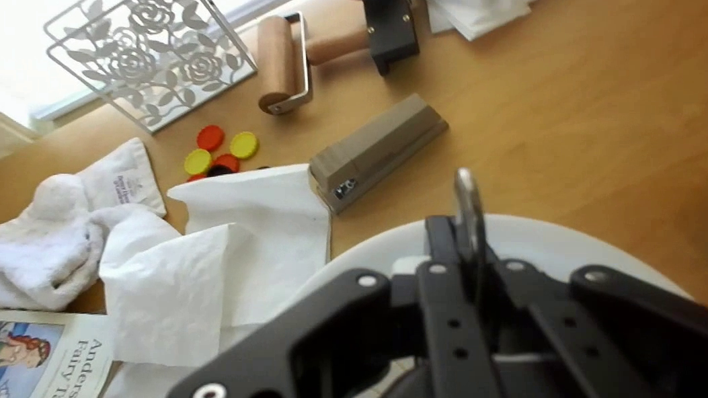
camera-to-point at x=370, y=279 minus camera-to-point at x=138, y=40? -40.0 centimetres
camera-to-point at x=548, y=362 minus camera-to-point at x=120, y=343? -36.4 centimetres
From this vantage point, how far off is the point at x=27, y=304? 53.1 centimetres
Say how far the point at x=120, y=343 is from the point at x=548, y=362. 45.2 centimetres
